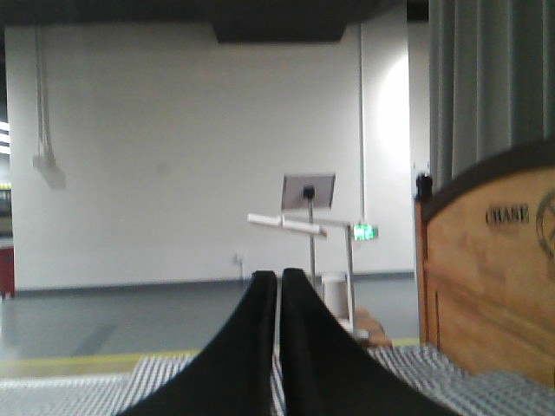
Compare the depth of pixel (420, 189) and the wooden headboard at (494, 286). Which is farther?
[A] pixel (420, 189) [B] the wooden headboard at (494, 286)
[A]
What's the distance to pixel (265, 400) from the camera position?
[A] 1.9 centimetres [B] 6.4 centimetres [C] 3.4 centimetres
[B]
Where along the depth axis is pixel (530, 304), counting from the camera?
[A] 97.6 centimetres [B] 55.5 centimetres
[A]
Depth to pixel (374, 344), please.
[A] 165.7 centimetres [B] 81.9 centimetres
[A]
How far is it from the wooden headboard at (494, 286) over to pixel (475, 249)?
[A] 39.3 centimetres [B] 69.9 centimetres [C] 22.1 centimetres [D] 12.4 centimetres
[D]
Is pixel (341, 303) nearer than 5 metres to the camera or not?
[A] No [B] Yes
[B]
